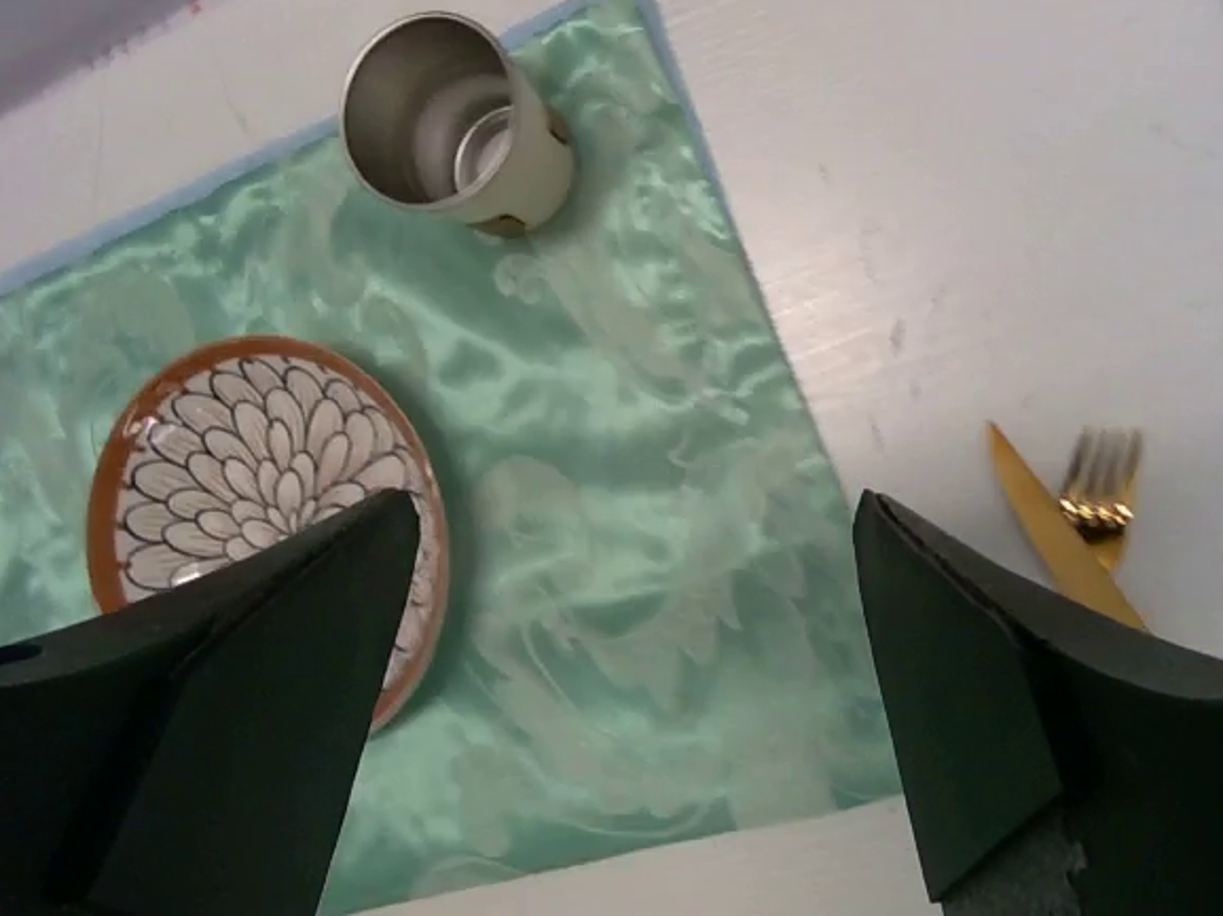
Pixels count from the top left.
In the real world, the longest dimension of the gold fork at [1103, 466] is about 0.05 meters.
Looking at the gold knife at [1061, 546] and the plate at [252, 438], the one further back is the plate.
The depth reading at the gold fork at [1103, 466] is 0.34 meters.
